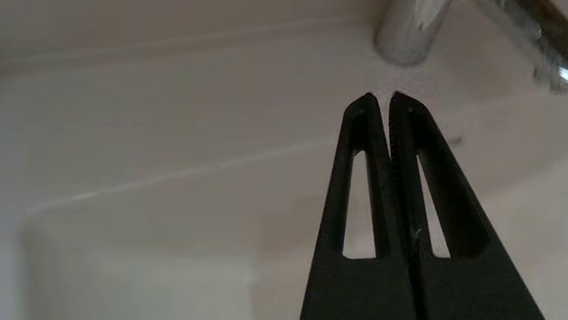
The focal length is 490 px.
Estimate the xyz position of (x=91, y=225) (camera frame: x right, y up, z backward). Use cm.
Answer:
(-13.3, -4.5, -36.2)

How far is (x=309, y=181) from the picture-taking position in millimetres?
392

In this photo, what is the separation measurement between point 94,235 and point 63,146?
7.0 centimetres

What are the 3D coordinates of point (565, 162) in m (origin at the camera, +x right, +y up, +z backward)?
(0.285, -0.003, -0.469)

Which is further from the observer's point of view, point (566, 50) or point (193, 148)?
point (193, 148)

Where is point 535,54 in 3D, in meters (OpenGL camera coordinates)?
(0.147, 0.062, -0.270)

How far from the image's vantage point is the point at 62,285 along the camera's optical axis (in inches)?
13.66

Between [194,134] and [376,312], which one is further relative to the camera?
[194,134]

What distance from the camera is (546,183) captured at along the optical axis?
468 mm

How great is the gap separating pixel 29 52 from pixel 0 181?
0.102m

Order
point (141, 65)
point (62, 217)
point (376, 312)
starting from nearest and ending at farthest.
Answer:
point (376, 312) < point (62, 217) < point (141, 65)

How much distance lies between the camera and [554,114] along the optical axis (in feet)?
1.428

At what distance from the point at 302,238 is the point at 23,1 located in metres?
0.278

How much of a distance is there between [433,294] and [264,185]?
309 mm

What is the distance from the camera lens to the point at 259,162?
1.205 feet

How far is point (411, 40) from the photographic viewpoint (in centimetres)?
41.0

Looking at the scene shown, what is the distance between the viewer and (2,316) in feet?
1.218

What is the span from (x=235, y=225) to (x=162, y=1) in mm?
185

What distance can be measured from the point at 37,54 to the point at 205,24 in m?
0.129

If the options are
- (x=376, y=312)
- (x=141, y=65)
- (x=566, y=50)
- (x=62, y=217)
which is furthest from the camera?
(x=141, y=65)

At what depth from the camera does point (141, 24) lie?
0.400m

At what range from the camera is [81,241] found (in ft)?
1.198

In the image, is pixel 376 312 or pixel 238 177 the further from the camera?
pixel 238 177
